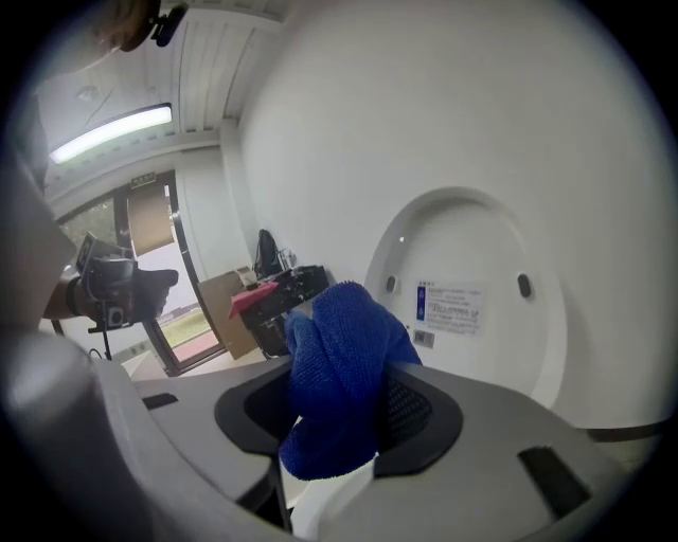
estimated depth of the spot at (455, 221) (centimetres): 24.0
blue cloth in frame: yes
